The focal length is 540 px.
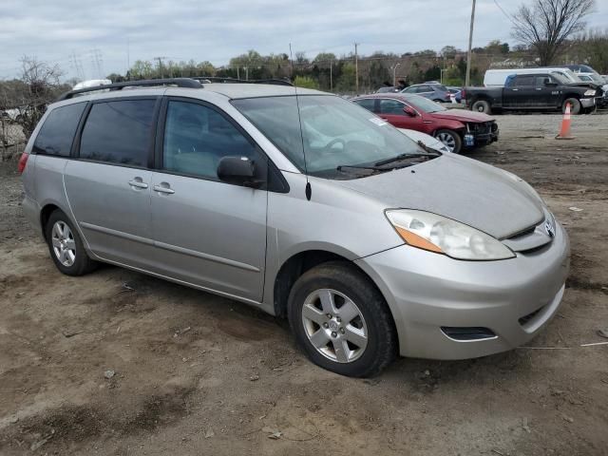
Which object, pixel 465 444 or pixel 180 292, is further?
pixel 180 292

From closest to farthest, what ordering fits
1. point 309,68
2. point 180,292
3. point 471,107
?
1. point 180,292
2. point 471,107
3. point 309,68

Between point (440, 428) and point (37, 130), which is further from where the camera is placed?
point (37, 130)

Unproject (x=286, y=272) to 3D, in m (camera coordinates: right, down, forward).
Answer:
(-0.11, 0.28, 3.39)

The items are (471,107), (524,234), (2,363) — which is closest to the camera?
(524,234)

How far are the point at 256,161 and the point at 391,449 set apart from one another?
1.87 meters

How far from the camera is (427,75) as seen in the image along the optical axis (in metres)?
60.9

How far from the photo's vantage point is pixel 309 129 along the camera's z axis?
12.4 feet

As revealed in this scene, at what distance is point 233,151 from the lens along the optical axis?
3.61 metres

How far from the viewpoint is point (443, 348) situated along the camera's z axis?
2846mm

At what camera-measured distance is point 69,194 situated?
473cm

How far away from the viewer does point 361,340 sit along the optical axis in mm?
3053

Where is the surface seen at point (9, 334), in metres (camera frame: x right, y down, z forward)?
(-2.25, 0.82, 4.10)

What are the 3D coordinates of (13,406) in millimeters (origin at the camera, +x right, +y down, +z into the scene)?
(-1705, 1046, 3152)

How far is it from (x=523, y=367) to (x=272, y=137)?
2.11 metres

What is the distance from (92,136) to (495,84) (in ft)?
76.4

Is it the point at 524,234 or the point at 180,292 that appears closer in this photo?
the point at 524,234

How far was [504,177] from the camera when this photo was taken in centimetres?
399

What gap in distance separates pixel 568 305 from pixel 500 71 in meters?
22.9

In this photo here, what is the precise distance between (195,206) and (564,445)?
2.59m

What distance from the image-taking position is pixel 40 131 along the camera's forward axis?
5238 millimetres

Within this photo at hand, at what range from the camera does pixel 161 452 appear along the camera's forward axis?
8.79 ft

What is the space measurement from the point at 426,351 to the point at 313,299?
73cm
